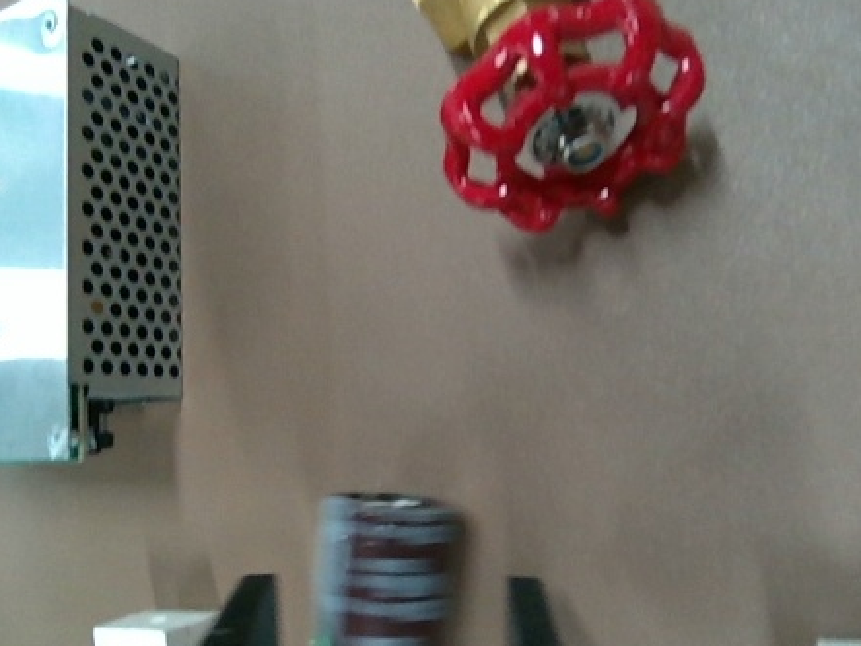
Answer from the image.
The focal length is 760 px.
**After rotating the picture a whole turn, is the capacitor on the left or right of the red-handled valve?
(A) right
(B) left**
(B) left

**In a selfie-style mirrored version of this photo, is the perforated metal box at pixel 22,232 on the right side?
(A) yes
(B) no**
(A) yes

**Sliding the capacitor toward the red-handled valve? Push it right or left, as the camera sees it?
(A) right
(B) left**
(A) right

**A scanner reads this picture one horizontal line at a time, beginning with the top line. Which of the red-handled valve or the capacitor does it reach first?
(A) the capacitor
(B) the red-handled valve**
(B) the red-handled valve

